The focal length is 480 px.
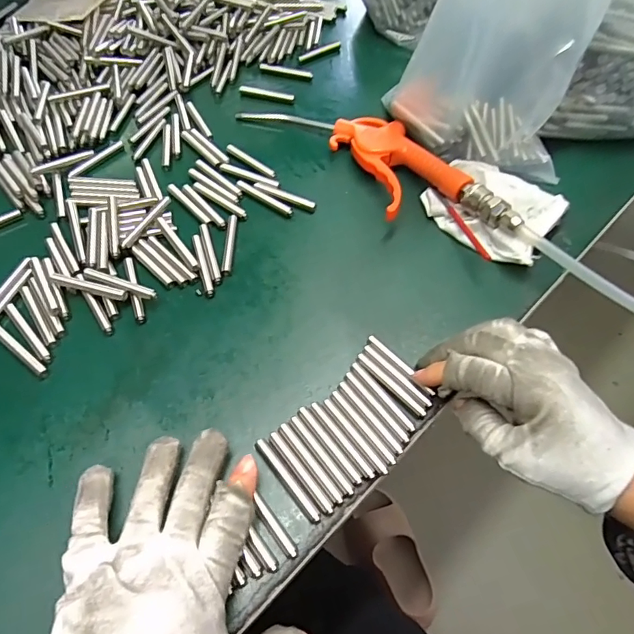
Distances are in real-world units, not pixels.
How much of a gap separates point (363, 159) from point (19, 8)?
0.476 metres

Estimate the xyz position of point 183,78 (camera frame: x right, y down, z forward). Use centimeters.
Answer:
(-14.0, -25.0, 49.8)

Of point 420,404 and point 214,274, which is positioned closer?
point 420,404

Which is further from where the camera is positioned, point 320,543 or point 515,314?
point 515,314

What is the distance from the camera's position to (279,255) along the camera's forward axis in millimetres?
383

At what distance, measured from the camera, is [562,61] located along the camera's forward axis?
372mm

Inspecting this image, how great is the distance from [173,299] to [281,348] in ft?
0.301

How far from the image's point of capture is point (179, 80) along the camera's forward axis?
0.494 metres

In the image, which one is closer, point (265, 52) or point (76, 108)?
point (76, 108)

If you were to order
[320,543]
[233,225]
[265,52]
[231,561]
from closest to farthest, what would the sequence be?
[231,561] < [320,543] < [233,225] < [265,52]

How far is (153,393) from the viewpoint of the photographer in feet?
1.035

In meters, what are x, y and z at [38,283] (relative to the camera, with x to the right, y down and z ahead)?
(-0.207, -0.025, 0.354)

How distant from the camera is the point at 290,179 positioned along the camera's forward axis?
426 millimetres

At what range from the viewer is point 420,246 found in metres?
0.391

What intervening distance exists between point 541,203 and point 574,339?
3.224 ft

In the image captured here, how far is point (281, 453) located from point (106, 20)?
0.526m

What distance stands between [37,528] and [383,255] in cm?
29.7

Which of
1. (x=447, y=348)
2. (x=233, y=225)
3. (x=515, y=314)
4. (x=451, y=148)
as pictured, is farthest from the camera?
(x=451, y=148)

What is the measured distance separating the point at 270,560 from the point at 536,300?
260 mm

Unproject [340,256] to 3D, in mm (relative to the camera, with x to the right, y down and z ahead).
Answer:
(19, -49, 385)

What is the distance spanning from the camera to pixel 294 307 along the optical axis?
35.7cm

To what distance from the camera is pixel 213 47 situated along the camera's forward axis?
1.714 feet

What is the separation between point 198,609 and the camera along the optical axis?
0.222 metres
